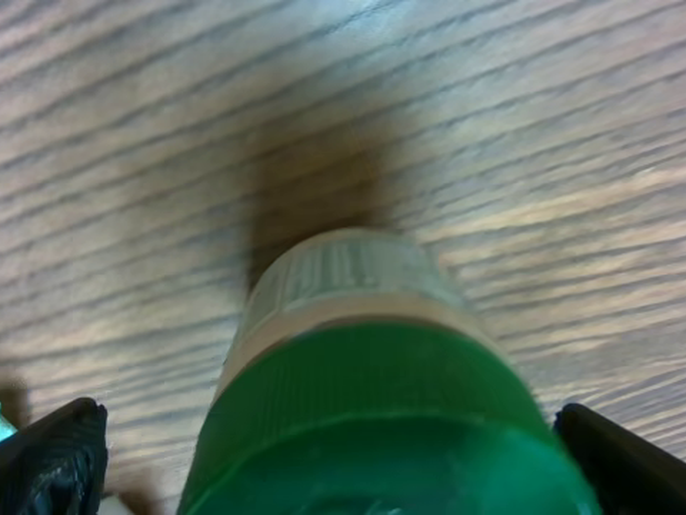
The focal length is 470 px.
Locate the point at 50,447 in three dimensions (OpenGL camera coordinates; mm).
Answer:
(-49, -32, -77)

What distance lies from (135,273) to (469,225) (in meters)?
0.101

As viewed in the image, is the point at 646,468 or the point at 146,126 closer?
the point at 646,468

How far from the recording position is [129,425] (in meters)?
0.156

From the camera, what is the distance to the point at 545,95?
0.127 m

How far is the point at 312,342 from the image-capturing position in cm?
7.3

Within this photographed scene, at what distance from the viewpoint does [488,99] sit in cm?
12.6

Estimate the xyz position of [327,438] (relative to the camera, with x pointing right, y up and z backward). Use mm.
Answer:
(-2, -21, -55)

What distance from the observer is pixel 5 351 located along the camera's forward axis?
5.71 inches

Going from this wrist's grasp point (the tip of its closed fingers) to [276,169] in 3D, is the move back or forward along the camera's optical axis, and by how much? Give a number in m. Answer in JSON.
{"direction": "forward", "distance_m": 0.035}

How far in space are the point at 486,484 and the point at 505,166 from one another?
98 millimetres

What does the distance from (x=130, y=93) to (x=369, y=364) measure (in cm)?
10.1

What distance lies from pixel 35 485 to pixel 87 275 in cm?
7.6

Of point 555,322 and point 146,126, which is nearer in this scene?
point 146,126

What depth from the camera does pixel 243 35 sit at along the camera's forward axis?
0.389 ft

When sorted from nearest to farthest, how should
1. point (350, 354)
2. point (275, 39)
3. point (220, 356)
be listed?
point (350, 354), point (275, 39), point (220, 356)

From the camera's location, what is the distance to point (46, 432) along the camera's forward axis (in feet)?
0.252

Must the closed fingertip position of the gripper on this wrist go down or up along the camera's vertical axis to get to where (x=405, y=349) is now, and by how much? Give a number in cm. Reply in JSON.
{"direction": "up", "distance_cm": 2.1}

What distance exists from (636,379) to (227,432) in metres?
0.153

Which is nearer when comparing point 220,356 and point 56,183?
point 56,183

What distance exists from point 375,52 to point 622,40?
6.7 centimetres

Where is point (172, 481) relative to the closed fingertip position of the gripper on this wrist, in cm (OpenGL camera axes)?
(-6.1, -4.6, -7.0)

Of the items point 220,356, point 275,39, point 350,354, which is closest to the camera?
point 350,354

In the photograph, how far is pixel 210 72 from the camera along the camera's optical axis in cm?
12.1

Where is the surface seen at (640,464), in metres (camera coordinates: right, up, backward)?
(0.045, -0.031, -0.069)

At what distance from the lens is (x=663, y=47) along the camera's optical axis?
124mm

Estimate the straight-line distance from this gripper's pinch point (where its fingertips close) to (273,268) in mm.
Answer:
49
